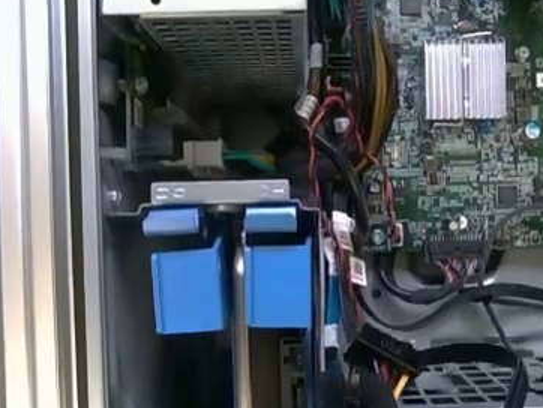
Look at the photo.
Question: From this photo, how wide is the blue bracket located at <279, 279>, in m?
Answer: About 0.022 meters across.

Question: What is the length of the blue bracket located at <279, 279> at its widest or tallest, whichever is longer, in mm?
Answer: I'd guess 39 millimeters.

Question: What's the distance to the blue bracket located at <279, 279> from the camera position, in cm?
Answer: Close to 19.1 centimeters.

